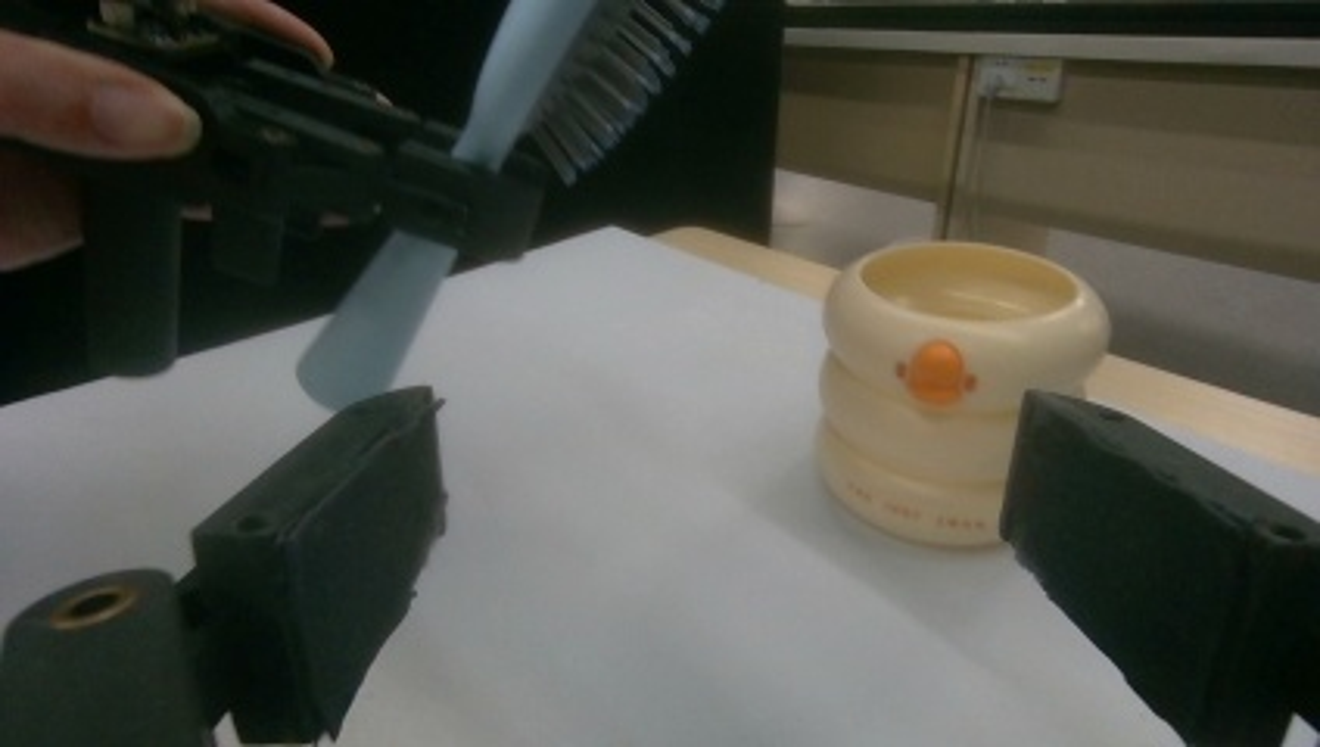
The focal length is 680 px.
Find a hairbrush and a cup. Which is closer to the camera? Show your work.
Hairbrush: at (515, 94), depth ≈ 17.2 cm
Cup: at (960, 387), depth ≈ 23.0 cm
Comparison: 17.2 < 23.0
Closer to the camera: hairbrush
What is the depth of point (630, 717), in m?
0.220
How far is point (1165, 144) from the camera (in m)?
1.350
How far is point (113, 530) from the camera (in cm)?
31.2
